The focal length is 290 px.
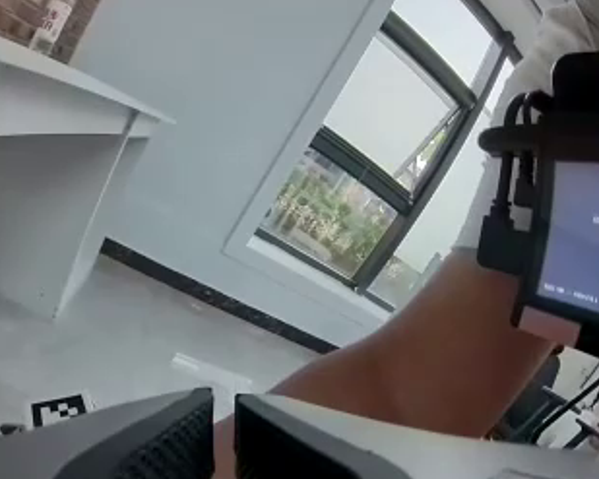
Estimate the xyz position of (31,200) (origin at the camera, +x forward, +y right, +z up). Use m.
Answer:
(0.594, -0.730, 0.120)

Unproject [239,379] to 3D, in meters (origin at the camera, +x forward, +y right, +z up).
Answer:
(1.147, -0.235, -0.596)

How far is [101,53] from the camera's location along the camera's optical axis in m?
0.961

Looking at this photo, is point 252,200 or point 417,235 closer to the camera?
point 252,200

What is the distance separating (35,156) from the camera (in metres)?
0.563

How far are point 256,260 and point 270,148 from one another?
1.891ft

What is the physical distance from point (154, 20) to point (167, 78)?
274 mm

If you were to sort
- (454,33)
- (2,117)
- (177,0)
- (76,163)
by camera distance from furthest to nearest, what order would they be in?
(454,33)
(177,0)
(76,163)
(2,117)

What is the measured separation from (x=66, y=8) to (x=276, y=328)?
5.702 feet

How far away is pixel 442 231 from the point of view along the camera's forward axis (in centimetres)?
215.2

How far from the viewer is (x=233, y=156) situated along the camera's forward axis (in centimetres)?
130.4

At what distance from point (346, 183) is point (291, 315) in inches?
34.13

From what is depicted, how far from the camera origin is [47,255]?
2.149 feet

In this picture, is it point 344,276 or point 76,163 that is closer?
point 76,163

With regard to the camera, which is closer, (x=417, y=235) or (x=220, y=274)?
(x=220, y=274)

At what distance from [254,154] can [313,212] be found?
0.626 m

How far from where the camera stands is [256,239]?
1.663 meters

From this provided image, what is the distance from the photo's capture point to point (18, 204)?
0.581 m

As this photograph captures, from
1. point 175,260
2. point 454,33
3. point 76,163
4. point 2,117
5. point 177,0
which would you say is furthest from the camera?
point 454,33

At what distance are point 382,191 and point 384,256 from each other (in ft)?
1.451

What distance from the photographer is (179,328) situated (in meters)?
1.173

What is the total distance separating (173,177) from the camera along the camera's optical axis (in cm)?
124.6

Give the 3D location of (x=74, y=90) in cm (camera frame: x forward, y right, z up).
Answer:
(28.0, -27.4, 20.0)
